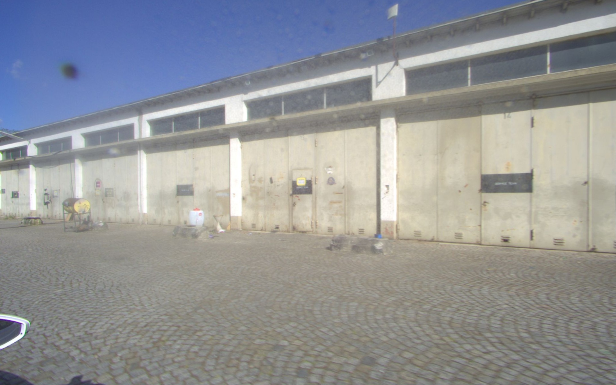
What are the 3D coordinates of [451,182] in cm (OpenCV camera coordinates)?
(391, -42, 857)

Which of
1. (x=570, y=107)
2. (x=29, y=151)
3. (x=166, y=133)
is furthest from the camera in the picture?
(x=29, y=151)

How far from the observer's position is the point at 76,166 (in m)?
18.6

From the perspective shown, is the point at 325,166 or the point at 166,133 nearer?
the point at 325,166

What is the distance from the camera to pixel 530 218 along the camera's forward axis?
25.3 feet

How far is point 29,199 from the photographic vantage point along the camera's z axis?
21862 mm

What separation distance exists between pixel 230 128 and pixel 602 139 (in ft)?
36.3

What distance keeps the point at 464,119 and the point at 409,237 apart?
341 centimetres

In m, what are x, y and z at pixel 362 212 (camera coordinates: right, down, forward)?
(1.69, 0.43, 9.86)

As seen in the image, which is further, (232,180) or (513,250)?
(232,180)

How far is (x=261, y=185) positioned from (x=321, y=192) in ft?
8.28

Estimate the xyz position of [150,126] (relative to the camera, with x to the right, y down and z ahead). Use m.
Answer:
(-7.56, -3.29, 15.05)

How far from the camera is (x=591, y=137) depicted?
7.14 meters

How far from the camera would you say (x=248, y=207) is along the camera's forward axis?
39.8 feet

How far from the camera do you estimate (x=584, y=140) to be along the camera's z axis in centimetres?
719

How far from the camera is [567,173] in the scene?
7366 mm

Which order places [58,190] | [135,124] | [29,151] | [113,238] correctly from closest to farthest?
[113,238] → [135,124] → [58,190] → [29,151]

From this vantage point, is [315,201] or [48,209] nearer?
[315,201]

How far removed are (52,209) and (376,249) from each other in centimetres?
2220

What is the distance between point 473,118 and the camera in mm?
8304

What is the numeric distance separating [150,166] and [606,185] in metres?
16.5

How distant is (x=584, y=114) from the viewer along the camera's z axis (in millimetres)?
7215

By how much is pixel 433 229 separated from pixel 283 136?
5866 mm
